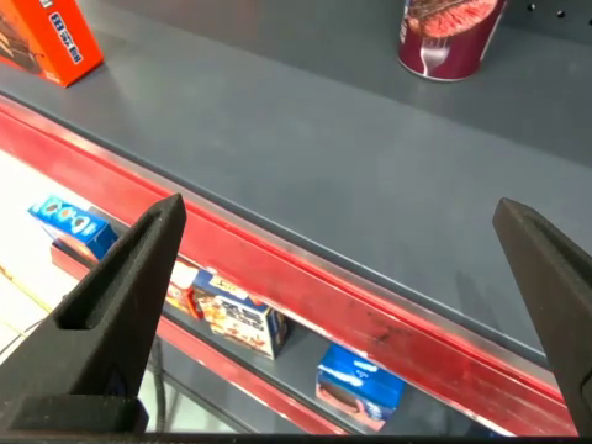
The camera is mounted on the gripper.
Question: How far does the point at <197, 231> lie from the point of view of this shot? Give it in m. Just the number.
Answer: 0.280

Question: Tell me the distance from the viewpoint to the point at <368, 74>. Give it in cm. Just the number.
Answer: 34.0

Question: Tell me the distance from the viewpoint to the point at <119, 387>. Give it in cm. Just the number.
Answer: 8.1

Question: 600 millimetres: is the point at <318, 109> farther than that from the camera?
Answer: No.

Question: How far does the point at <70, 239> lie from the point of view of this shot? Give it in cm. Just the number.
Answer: 65.2

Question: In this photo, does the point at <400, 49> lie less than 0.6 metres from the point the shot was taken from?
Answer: Yes.

